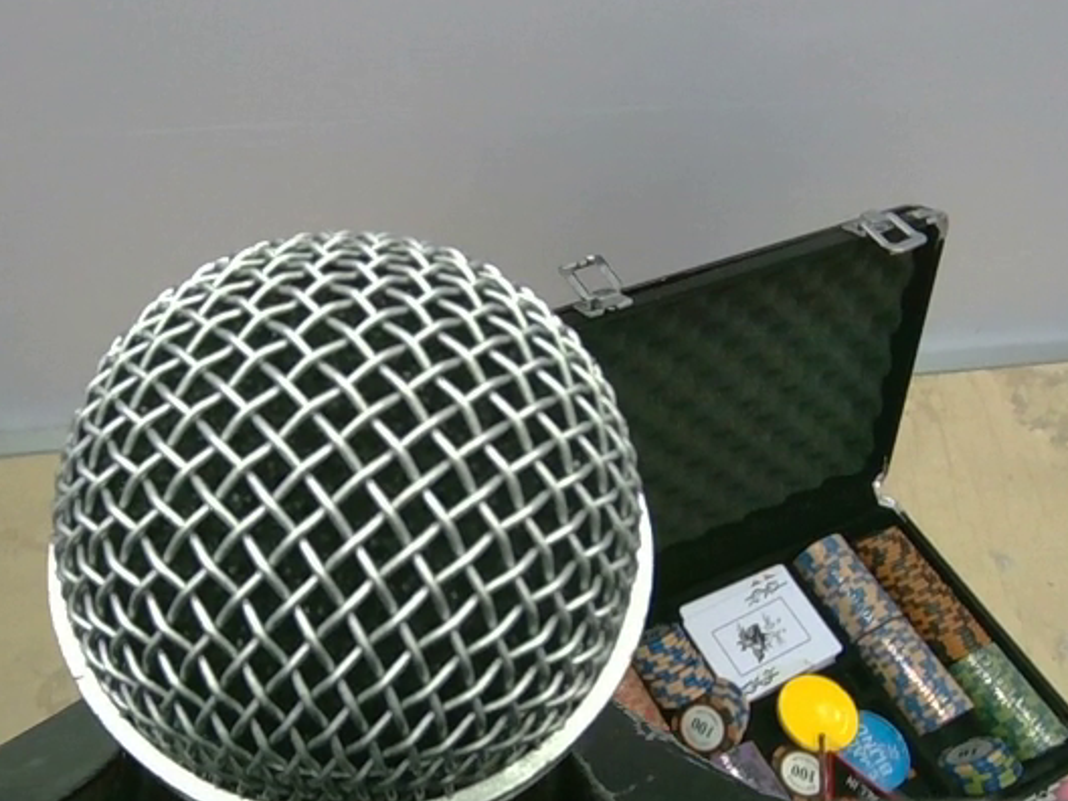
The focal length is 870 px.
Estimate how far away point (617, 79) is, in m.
0.518
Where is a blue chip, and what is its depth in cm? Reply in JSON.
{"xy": [876, 751], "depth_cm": 54.5}
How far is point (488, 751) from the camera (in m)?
0.078
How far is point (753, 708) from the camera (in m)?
0.557
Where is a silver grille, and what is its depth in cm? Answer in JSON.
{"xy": [350, 516], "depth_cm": 6.7}
